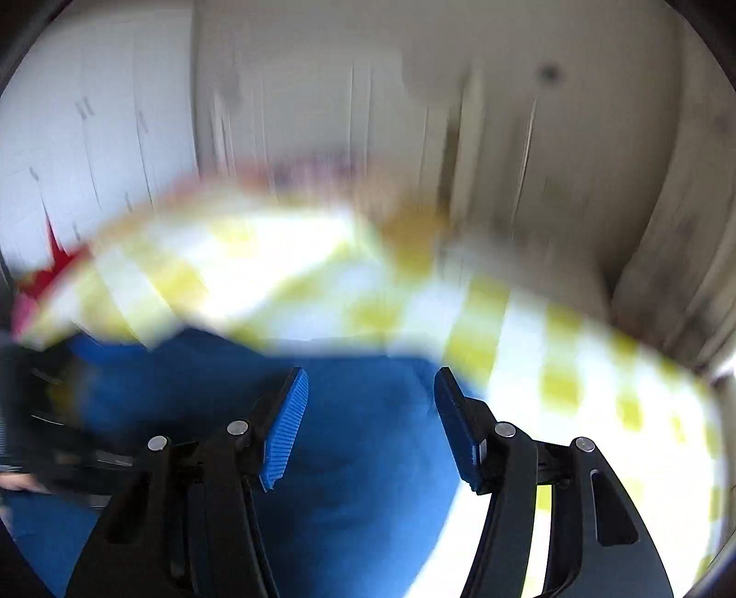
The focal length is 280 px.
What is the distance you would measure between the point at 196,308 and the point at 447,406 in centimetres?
31.9

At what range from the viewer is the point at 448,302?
37.3cm

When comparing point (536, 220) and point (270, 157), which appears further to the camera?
point (270, 157)

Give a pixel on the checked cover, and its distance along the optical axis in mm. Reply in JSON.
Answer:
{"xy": [575, 368], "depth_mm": 282}

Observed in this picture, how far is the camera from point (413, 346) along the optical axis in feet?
1.020

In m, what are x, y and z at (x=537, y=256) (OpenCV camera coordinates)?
(0.556, -0.159, 0.826)

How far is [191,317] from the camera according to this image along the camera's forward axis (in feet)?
0.968

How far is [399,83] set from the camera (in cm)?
83.4

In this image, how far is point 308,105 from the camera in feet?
3.424

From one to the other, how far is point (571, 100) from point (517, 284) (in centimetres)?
69.8

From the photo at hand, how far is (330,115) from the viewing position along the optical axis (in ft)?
3.395

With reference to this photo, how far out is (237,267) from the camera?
0.358 metres

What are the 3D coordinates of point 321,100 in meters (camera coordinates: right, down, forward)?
(-0.220, -0.897, 1.011)

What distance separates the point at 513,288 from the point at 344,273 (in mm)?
492

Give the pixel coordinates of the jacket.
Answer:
(368, 483)

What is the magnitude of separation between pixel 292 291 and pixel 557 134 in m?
0.982

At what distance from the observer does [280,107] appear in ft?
3.639

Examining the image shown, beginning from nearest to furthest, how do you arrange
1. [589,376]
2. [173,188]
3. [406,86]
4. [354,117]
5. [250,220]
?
[589,376], [250,220], [406,86], [354,117], [173,188]

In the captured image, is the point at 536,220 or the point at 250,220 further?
the point at 536,220
